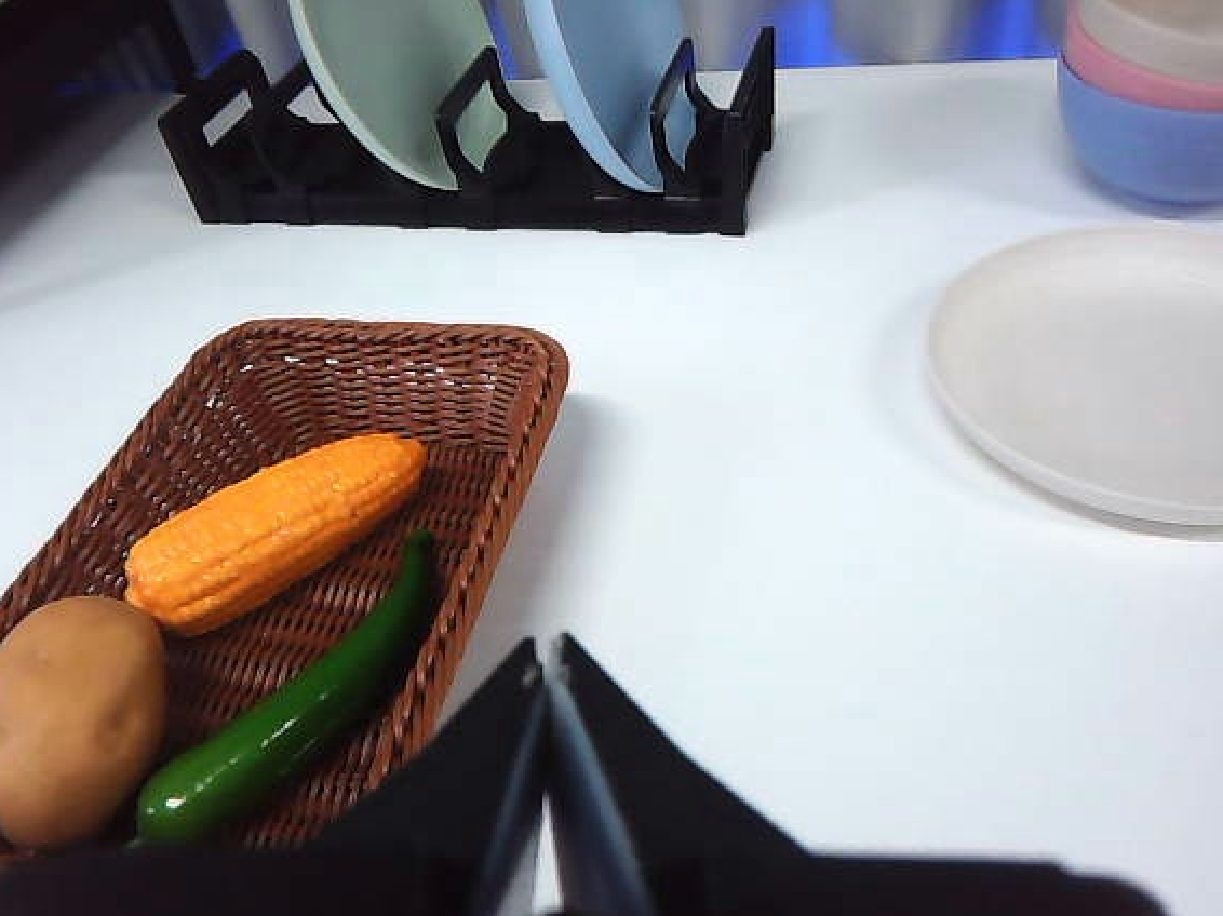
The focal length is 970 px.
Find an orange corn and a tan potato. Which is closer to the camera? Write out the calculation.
Orange corn: pixel (275, 526), depth ≈ 40.1 cm
Tan potato: pixel (68, 716), depth ≈ 32.8 cm
Comparison: 32.8 < 40.1
Answer: tan potato
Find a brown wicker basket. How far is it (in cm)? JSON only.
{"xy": [491, 381], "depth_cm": 46.1}
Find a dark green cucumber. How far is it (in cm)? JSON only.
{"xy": [297, 705], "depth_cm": 34.7}
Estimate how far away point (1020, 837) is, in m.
0.325
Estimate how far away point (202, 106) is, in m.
0.676
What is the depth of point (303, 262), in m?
0.655
